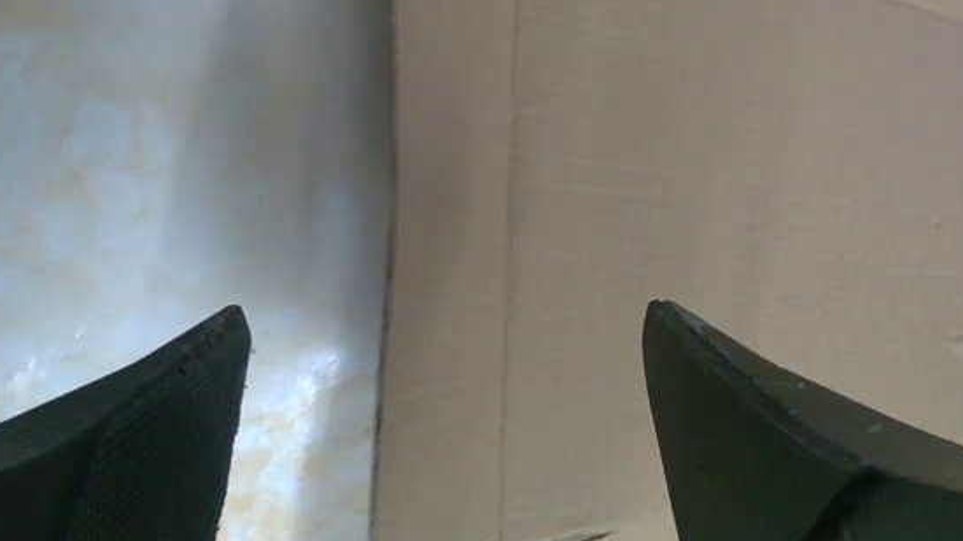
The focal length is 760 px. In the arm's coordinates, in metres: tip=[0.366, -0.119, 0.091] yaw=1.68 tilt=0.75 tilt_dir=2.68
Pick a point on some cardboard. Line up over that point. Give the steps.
Cardboard: pixel (734, 125)
Going straight down, the gripper lands at: (328, 230)
Gap right in the picture: about 0.132 m
Gap up in the picture: about 0.026 m
Picture right, in the arm's axes = (cos(yaw), sin(yaw)) = (cos(1.68), sin(1.68)) = (-0.109, 0.994)
Picture up, in the arm's axes = (-sin(yaw), cos(yaw)) = (-0.994, -0.109)
Move = gap right * picture right + gap up * picture up = 0.132 * (-0.109, 0.994) + 0.026 * (-0.994, -0.109) = (-0.040, 0.128) m
Goal = tip + move = (0.366, -0.119) + (-0.040, 0.128) = (0.326, 0.009) m
Length of the move = sqrt((-0.040)^2 + 0.128^2) = 0.134 m
Lined up to begin with (within 0.02 m)? 0.134 >= 0.02, so no
